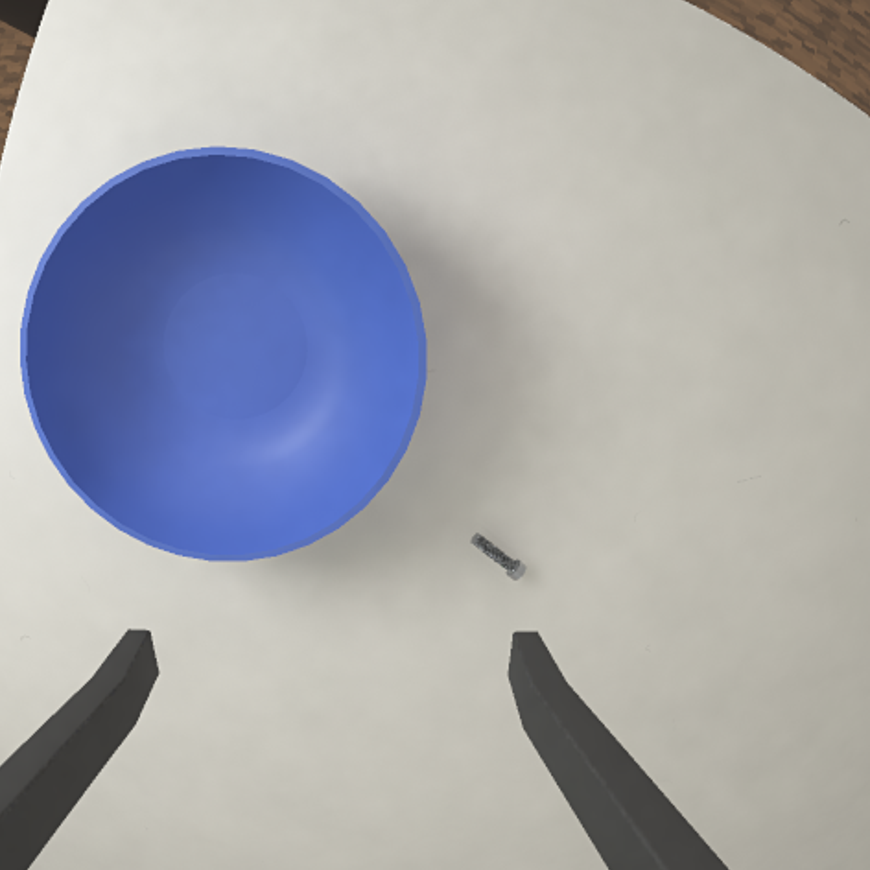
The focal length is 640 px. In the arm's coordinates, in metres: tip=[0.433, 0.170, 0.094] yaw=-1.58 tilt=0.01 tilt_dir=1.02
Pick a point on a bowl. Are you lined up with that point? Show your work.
Bowl: pixel (223, 354)
Going straight down, the gripper lands at: (352, 466)
Error right in the picture: about -0.054 m
Error up in the picture: about 0.042 m
Picture right, in the arm's axes = (cos(yaw), sin(yaw)) = (cos(-1.58), sin(-1.58)) = (-0.009, -1.000)
Picture up, in the arm's axes = (-sin(yaw), cos(yaw)) = (1.000, -0.009)
Move = error right * picture right + error up * picture up = -0.054 * (-0.009, -1.000) + 0.042 * (1.000, -0.009) = (0.042, 0.054) m
Target = tip + move = (0.433, 0.170) + (0.042, 0.054) = (0.475, 0.224) m
Distance to move = sqrt(0.042^2 + 0.054^2) = 0.068 m
Lined up (within 0.02 m)? 0.068 >= 0.02, so no
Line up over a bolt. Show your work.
Bolt: pixel (500, 557)
Going straight down, the gripper lands at: (352, 466)
Error right in the picture: about 0.067 m
Error up in the picture: about -0.052 m
Picture right, in the arm's axes = (cos(yaw), sin(yaw)) = (cos(-1.58), sin(-1.58)) = (-0.009, -1.000)
Picture up, in the arm's axes = (-sin(yaw), cos(yaw)) = (1.000, -0.009)
Move = error right * picture right + error up * picture up = 0.067 * (-0.009, -1.000) + (-0.052) * (1.000, -0.009) = (-0.053, -0.067) m
Target = tip + move = (0.433, 0.170) + (-0.053, -0.067) = (0.380, 0.103) m
Distance to move = sqrt((-0.053)^2 + (-0.067)^2) = 0.085 m
Lined up before moving (within 0.02 m)? 0.085 >= 0.02, so no
